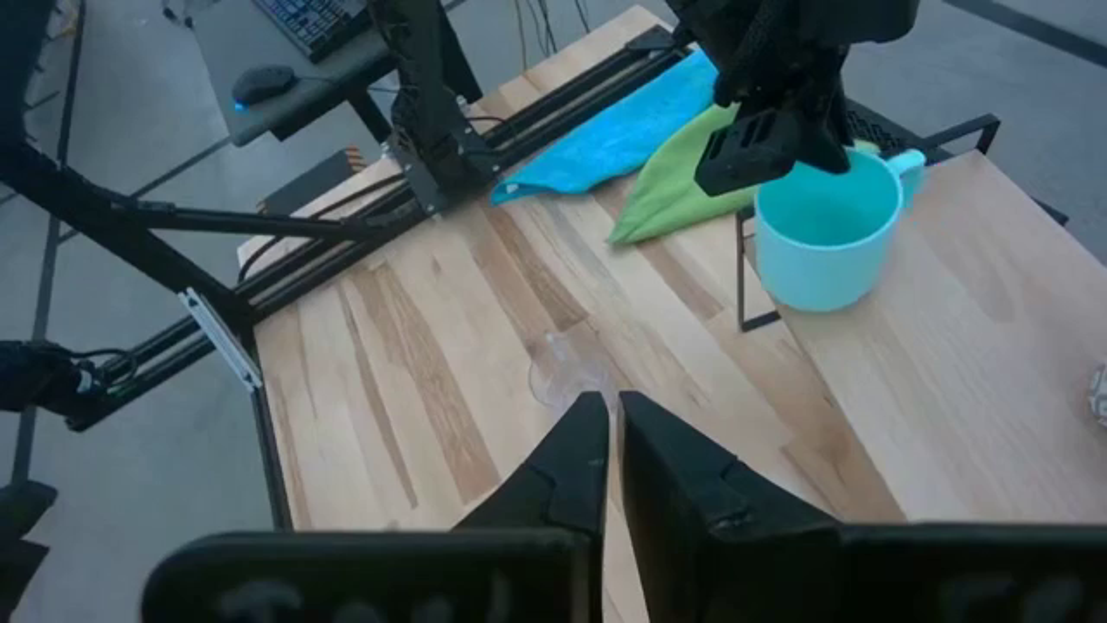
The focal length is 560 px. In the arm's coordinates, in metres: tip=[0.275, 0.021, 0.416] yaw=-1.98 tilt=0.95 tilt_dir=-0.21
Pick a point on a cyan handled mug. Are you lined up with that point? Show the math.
Cyan handled mug: pixel (827, 215)
Spot straight below the gripper: (710, 607)
Gap right in the picture ~ 0.125 m
Gap up in the picture ~ 0.233 m
Picture right, in the arm's axes = (cos(yaw), sin(yaw)) = (cos(-1.98), sin(-1.98)) = (-0.398, -0.917)
Picture up, in the arm's axes = (-sin(yaw), cos(yaw)) = (0.917, -0.398)
Move = gap right * picture right + gap up * picture up = 0.125 * (-0.398, -0.917) + 0.233 * (0.917, -0.398) = (0.164, -0.207) m
Goal = tip + move = (0.275, 0.021) + (0.164, -0.207) = (0.439, -0.186) m
Length of the move = sqrt(0.164**2 + (-0.207)**2) = 0.264 m
Lined up (within 0.02 m)? 0.264 >= 0.02, so no
